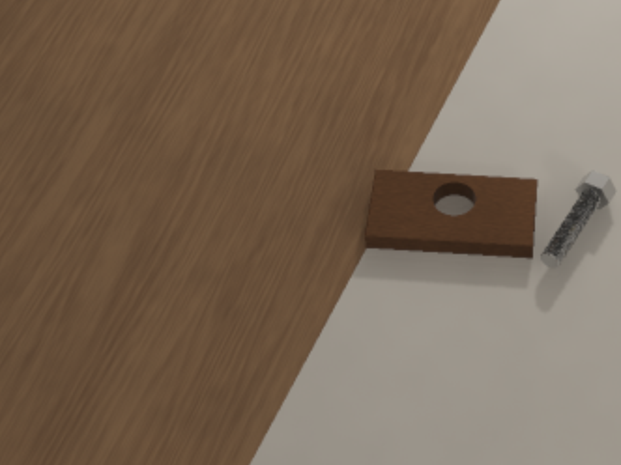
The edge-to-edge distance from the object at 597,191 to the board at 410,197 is 0.5 cm.
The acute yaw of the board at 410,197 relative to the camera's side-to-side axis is 9°.
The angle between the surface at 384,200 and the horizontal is 0°.
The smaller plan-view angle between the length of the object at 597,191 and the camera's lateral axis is 56°.
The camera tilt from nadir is 38°.
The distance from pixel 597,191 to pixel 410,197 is 8.9 cm.
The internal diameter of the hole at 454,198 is 2.1 cm.
